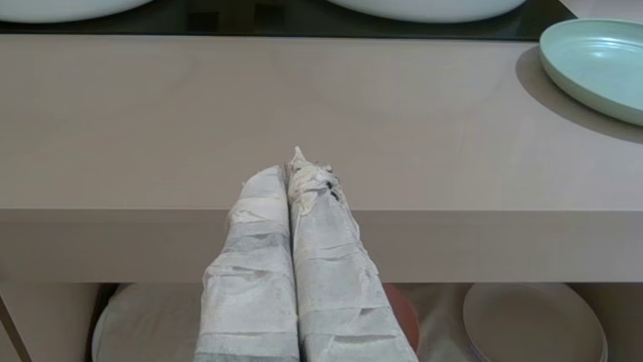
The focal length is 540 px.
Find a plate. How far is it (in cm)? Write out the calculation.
Location: (533, 327)
Edge pixels: (468, 337), (604, 337)
Size in the image = 604 − 468 = 136 px
Physical size ≈ 19.5 cm
Distance = focal length × physical size / size in the image = 540 × 19.5 / 136 = 77.4 cm
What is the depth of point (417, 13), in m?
0.595
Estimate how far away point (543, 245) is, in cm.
43.0
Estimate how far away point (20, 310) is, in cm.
51.3
